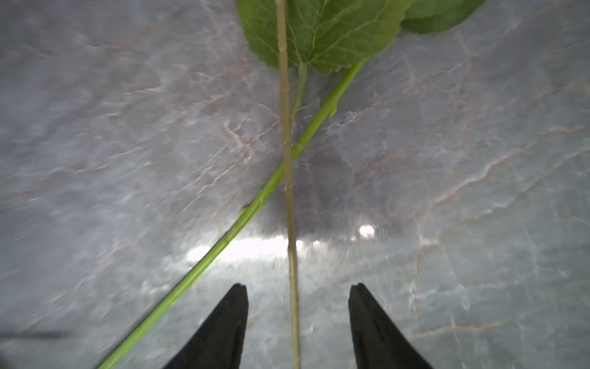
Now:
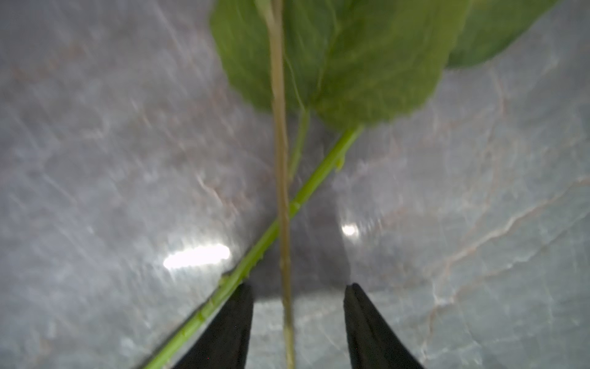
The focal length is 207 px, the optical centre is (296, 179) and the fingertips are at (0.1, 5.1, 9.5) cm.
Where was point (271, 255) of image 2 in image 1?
[280, 189]
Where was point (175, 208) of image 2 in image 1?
[207, 147]
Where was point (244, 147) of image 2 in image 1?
[258, 99]
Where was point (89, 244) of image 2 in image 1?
[146, 174]
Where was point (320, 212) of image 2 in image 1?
[318, 153]
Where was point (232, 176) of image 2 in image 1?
[249, 122]
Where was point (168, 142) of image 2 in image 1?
[204, 95]
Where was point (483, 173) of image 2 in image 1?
[457, 123]
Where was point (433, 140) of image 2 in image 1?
[410, 93]
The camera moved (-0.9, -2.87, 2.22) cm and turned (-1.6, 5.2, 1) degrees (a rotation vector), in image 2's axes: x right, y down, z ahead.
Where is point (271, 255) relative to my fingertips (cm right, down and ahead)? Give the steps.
Same point in image 1: (280, 189)
Lens distortion: small
Without the rotation = (280, 189) rotated by (1.6, -5.2, -1) degrees = (261, 184)
Shift in y = 184 - 255 = -71 px
Pixels from centre = 184 - 179 = 5 px
Depth = (focal length · move down - pixels from centre · move ahead) / shift = (207 · (-2.87) - 5 · 2.22) / (-71) = (-594.09 - 11.1) / (-71) = -605.19 / (-71) = 8.5 cm
Right of the camera ≈ -1.0 cm
Down from the camera ≈ 2.9 cm
From the fingertips = (right, down, depth) - fingertips = (-1.0, 2.9, 8.5) - (0.1, 5.1, 9.5) = (-1.1, -2.2, -1.0) cm
Between the fingers? no
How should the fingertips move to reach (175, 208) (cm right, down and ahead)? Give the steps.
Same point in image 1: (207, 147)
Lens distortion: small
Without the rotation = (207, 147) rotated by (1.6, -5.2, -1) degrees = (183, 141)
Shift in y = 141 - 208 = -67 px
Pixels from centre = 141 - 179 = -38 px
Depth = (focal length · move down - pixels from centre · move ahead) / shift = (207 · (-2.87) - (-38) · 2.22) / (-67) = (-594.09 - (-84.36)) / (-67) = -509.73 / (-67) = 7.6 cm
Right of the camera = (x - centre x) · depth / focal length = (175 - 296) · 7.6 / 207 = -4.4 cm
Down from the camera = (y - centre y) · depth / focal length = (208 - 179) · 7.6 / 207 = 1.1 cm
From the fingertips = (right, down, depth) - fingertips = (-4.4, 1.1, 7.6) - (0.1, 5.1, 9.5) = (-4.5, -4.0, -1.9) cm
Between the fingers? no
